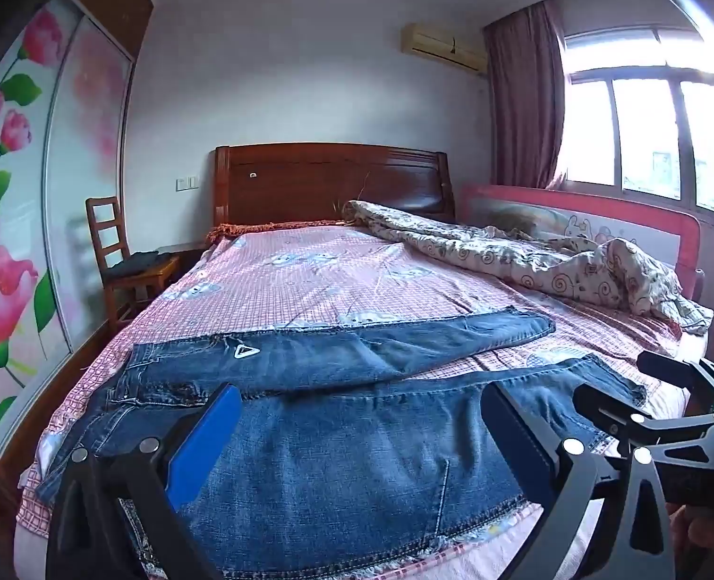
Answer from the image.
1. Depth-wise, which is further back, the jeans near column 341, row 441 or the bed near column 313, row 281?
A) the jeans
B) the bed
B
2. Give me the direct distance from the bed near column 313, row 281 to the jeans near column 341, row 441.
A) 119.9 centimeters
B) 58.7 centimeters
B
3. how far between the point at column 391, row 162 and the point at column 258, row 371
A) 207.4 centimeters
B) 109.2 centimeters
A
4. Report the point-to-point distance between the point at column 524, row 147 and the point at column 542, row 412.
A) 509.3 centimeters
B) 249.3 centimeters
B
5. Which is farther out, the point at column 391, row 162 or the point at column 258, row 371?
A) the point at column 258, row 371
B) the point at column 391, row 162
B
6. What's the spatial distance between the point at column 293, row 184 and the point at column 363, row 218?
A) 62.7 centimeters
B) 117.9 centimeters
A
